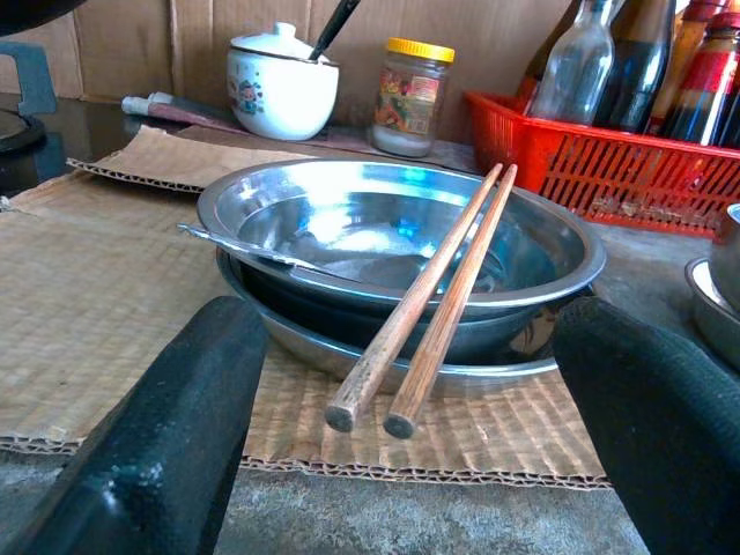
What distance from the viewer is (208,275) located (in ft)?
0.71

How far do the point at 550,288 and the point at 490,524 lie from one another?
69mm

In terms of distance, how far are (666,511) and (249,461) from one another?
9.7 centimetres

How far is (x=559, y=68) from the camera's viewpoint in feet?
1.32

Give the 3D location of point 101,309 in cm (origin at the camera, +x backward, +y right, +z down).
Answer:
(-18.1, -10.4, 1.4)

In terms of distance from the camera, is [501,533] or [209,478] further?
[501,533]

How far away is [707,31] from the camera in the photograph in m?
0.41

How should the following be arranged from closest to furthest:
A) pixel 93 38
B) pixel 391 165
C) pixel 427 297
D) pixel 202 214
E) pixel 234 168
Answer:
1. pixel 427 297
2. pixel 202 214
3. pixel 391 165
4. pixel 234 168
5. pixel 93 38

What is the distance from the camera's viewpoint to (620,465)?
78 mm

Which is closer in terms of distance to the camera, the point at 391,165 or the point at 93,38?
the point at 391,165

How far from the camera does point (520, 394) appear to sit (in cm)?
16.4

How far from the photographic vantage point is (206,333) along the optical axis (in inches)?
3.10

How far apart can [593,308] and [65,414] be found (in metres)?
0.14

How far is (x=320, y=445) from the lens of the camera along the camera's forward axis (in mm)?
133

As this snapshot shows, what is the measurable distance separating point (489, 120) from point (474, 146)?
0.281ft

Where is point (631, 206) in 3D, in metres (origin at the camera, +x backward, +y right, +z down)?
(-0.417, 0.232, -0.059)

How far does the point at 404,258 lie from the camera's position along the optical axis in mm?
240

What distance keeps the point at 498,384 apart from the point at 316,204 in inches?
5.18

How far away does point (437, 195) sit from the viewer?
0.25m

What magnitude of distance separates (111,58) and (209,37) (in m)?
0.12

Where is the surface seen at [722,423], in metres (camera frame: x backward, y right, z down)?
(-0.060, 0.045, 0.019)

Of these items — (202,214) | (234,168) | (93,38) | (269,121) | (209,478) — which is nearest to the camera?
(209,478)

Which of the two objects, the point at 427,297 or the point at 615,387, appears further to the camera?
the point at 427,297
